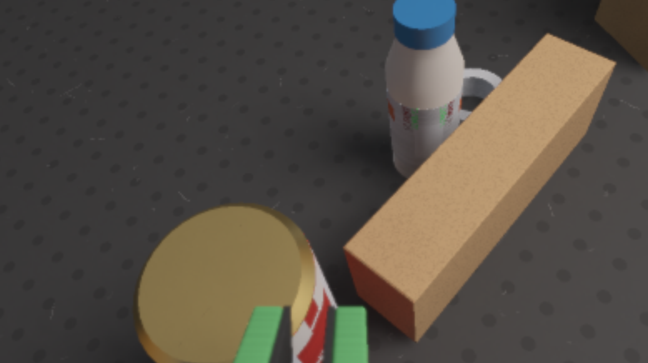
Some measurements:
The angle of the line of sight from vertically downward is 35 degrees.
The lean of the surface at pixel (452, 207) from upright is 90 degrees.
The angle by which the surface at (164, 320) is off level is 0 degrees.
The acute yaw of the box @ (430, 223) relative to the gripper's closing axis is 48 degrees.
